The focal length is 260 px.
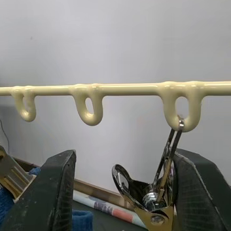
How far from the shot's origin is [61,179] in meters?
0.074

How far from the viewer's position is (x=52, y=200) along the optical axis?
6.6 cm

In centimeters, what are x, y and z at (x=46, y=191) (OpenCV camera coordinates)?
(-1.9, 2.1, 7.0)

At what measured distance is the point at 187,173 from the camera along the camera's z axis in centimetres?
8.3

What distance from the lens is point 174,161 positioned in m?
0.097

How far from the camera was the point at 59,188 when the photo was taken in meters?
0.071

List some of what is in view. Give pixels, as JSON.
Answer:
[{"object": "bare metal clip", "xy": [154, 203]}]

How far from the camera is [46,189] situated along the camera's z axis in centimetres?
7.1

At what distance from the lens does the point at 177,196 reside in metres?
0.092

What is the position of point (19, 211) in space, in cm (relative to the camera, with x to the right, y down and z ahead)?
(-2.5, 2.5, 6.4)

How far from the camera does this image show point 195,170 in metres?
0.078
